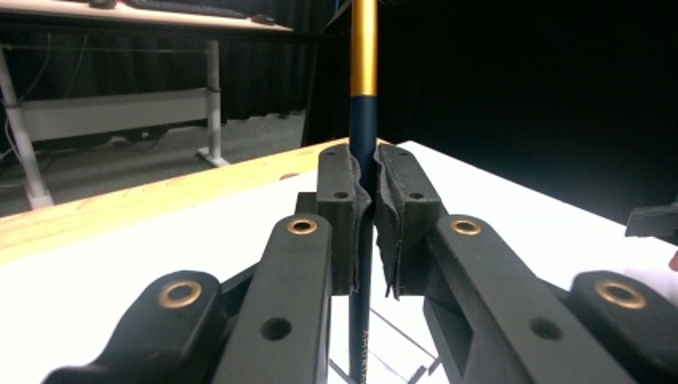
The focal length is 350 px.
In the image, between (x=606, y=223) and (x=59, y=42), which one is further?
(x=59, y=42)

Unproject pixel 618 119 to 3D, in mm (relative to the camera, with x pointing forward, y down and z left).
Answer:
(724, -154, -586)

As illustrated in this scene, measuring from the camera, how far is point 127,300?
238mm

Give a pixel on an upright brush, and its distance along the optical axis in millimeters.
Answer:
[362, 120], 108 millimeters

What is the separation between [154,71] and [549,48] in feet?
5.428

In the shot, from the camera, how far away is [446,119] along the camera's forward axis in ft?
3.498

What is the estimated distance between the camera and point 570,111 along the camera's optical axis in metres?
0.790

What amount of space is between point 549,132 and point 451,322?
0.910m

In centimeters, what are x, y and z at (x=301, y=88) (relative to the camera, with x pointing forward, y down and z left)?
(259.9, -77.5, 28.3)

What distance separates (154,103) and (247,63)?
0.831 meters

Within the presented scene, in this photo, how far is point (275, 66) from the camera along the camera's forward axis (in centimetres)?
237.2

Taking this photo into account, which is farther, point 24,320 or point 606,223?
point 606,223

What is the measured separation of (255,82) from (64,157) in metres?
1.157

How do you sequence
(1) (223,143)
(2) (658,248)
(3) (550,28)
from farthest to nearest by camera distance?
1. (1) (223,143)
2. (3) (550,28)
3. (2) (658,248)

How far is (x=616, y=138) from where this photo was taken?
728 millimetres

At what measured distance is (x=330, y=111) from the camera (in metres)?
1.509

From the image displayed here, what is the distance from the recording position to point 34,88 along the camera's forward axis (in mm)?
1405

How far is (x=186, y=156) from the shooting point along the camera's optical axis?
1904 mm
